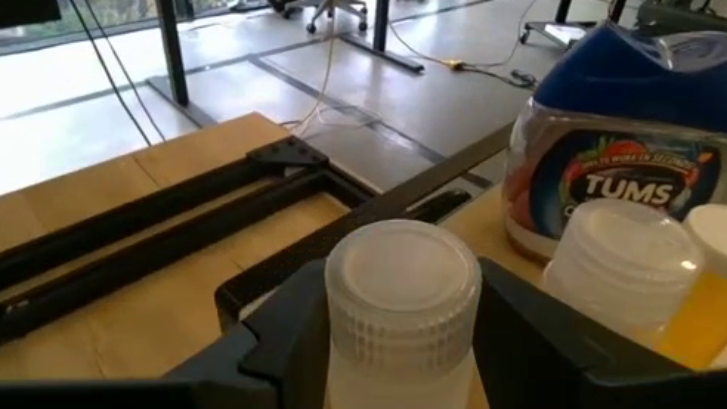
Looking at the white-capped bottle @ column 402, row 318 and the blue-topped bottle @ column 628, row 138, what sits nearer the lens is the white-capped bottle.
